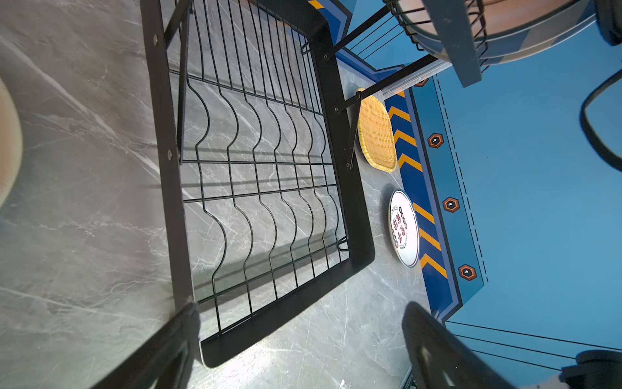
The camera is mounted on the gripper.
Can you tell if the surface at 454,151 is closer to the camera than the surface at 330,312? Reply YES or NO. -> NO
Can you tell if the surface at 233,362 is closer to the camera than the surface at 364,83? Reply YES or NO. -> YES
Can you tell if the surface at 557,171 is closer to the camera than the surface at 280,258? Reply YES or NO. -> NO
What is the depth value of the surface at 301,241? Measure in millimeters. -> 338 mm
